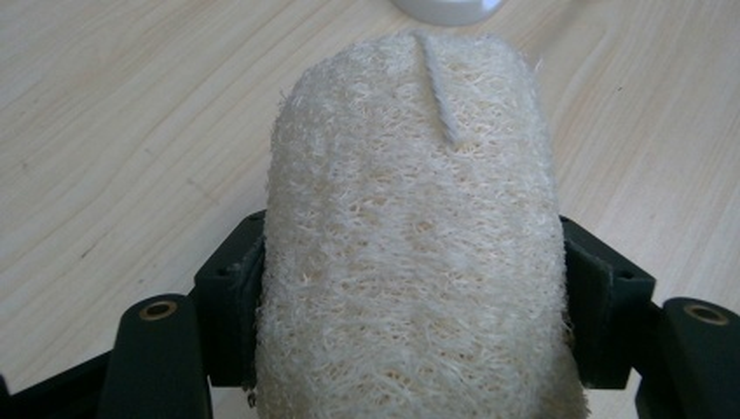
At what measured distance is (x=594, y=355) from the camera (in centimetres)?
6.7

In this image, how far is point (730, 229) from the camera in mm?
157

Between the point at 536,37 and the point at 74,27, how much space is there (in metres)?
0.238

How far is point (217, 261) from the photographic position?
0.231 ft

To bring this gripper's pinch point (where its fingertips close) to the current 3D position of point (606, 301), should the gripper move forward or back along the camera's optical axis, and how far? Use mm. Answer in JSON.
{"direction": "back", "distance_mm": 48}

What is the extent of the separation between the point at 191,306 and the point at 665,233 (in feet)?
0.587

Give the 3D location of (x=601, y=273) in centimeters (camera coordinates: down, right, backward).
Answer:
(1.1, 4.1, -6.7)

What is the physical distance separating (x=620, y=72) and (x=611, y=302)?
17.0 cm

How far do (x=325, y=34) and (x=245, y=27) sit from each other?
0.042 metres

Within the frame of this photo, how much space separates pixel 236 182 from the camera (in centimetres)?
16.3

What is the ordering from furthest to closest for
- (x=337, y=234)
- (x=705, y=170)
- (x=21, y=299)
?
(x=705, y=170)
(x=21, y=299)
(x=337, y=234)

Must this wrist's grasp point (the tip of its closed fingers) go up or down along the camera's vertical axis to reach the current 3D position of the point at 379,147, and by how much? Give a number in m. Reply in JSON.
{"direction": "up", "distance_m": 0.017}

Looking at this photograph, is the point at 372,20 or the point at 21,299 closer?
the point at 21,299

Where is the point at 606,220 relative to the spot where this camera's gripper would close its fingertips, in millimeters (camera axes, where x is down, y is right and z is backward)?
(-3, 89, -44)

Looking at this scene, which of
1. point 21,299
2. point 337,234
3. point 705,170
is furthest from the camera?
point 705,170

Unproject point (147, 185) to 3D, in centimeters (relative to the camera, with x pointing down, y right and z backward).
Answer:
(-1.0, -9.6, -16.2)

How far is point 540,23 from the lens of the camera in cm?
19.8

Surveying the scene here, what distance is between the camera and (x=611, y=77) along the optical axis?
0.609 feet

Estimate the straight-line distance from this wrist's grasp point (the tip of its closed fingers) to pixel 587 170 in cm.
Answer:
10.4

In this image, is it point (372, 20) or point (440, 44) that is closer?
point (440, 44)

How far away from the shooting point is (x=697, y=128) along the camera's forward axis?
0.175 m

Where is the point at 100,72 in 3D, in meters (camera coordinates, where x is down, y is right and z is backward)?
(-0.067, -0.131, -0.183)

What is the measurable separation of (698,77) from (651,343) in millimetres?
190

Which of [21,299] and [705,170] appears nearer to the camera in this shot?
[21,299]

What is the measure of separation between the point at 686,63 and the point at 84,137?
0.293m

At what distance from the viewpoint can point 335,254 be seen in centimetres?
5.4

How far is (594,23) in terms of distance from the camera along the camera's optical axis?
0.651ft
